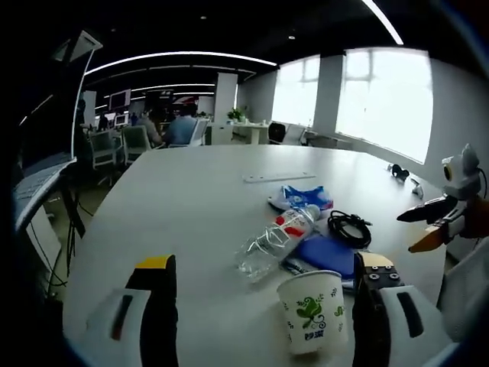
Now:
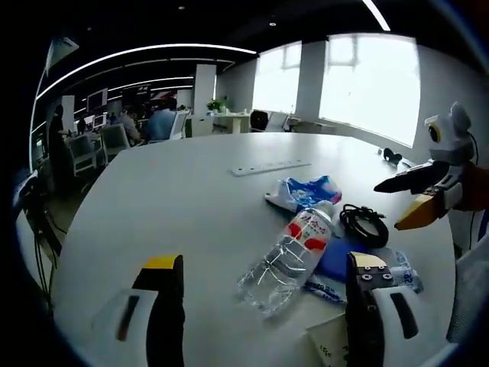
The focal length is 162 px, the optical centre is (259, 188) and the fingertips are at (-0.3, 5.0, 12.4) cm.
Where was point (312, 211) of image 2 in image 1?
[298, 210]
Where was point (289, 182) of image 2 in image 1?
[287, 188]
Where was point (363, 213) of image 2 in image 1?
[351, 220]
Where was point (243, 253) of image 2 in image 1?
[242, 238]
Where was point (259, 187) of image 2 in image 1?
[264, 192]
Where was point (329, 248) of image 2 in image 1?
[311, 241]
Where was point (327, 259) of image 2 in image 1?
[307, 249]
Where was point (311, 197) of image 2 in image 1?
[306, 203]
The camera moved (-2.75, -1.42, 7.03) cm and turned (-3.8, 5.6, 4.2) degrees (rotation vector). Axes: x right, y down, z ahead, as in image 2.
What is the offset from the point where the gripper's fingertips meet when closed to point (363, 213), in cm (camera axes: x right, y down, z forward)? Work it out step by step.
Match in image 1: (351, 220)
Lens distortion: too large to triangulate
Depth by eye ≈ 27.7 cm
Right of the camera ≈ 21.0 cm
Down from the camera ≈ 5.2 cm
Offset = (right, down, depth) - fingertips = (21.0, 5.2, 27.7) - (-0.3, 5.0, 12.4) = (21.3, 0.2, 15.3) cm
Between the fingers? no
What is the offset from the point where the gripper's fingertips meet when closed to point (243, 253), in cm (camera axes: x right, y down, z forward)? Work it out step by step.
Match in image 1: (242, 238)
Lens distortion: too large to triangulate
Depth by eye ≈ 20.0 cm
Right of the camera ≈ -2.1 cm
Down from the camera ≈ 8.6 cm
Offset = (right, down, depth) - fingertips = (-2.1, 8.6, 20.0) - (-0.3, 5.0, 12.4) = (-1.8, 3.6, 7.6) cm
Between the fingers? no
